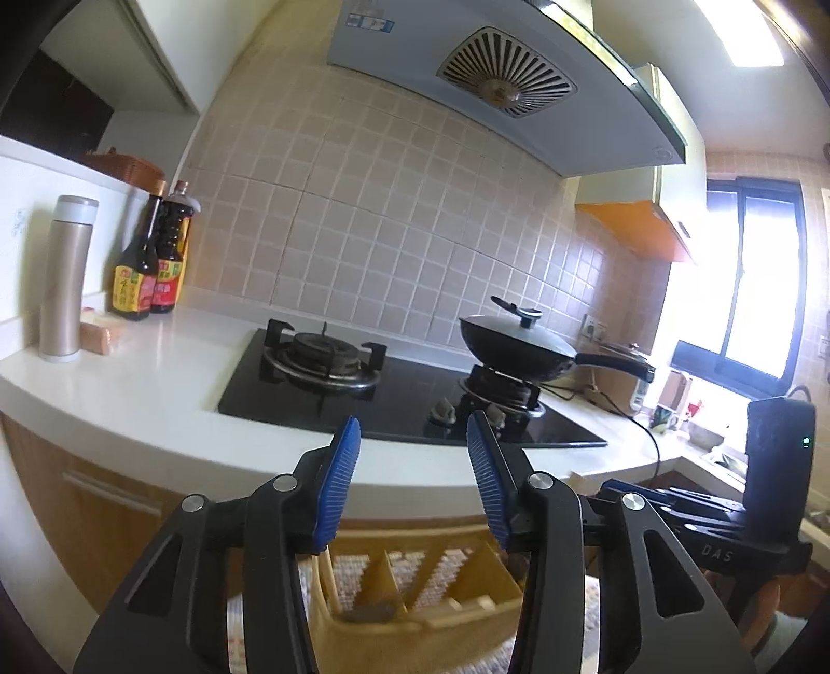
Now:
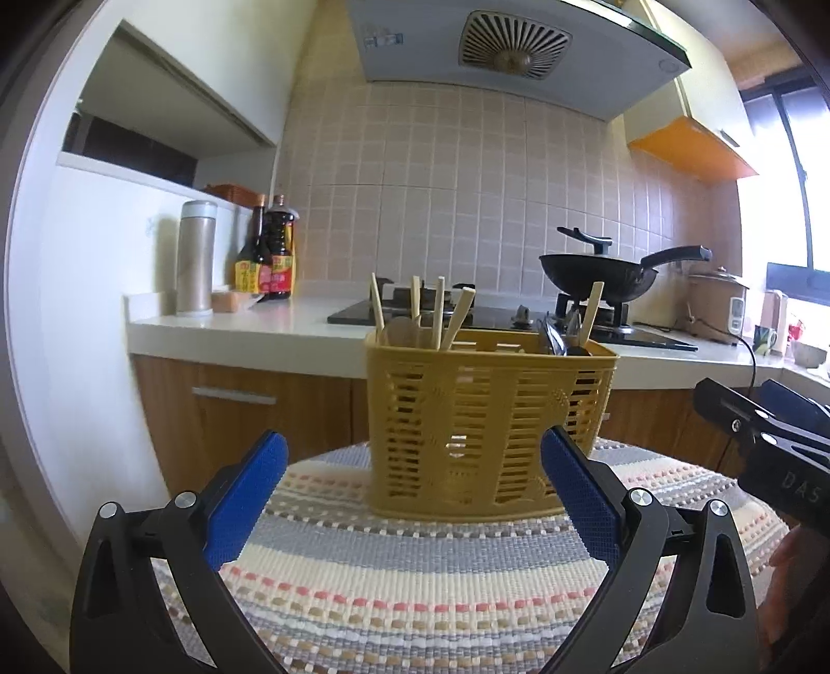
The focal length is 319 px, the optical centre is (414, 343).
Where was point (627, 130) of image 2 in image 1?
[580, 191]
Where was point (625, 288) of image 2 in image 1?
[548, 374]
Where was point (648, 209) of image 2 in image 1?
[575, 272]
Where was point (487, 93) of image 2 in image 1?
[452, 115]
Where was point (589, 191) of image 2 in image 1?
[523, 245]
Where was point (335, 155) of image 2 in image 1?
[261, 143]
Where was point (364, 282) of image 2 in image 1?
[259, 308]
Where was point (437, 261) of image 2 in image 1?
[342, 293]
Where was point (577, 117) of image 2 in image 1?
[536, 165]
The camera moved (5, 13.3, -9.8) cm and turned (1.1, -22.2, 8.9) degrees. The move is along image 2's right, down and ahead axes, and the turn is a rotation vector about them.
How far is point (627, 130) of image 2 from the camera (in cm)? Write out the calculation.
Match in image 1: (580, 191)
Lens distortion: too large to triangulate
Depth ≈ 79.8 cm
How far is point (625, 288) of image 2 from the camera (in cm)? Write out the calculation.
Match in image 1: (548, 374)
Lens distortion: too large to triangulate
Depth ≈ 57.0 cm
